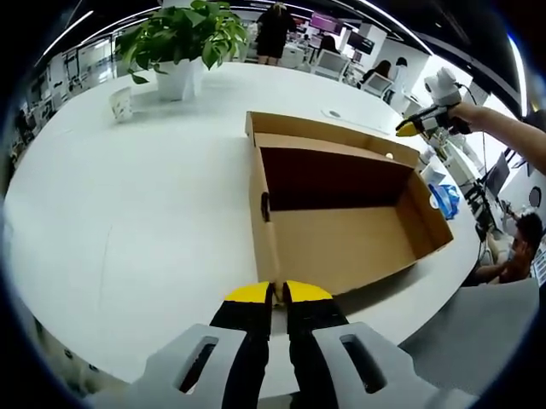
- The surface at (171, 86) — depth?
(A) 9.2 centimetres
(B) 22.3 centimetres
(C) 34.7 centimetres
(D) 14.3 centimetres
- (C)
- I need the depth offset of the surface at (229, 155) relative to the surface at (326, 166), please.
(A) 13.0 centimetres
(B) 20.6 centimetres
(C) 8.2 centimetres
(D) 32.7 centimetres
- (C)
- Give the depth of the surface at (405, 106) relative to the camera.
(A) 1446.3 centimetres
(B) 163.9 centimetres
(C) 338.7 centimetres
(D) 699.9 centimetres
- (C)
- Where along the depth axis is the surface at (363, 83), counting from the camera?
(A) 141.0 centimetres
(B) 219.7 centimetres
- (B)
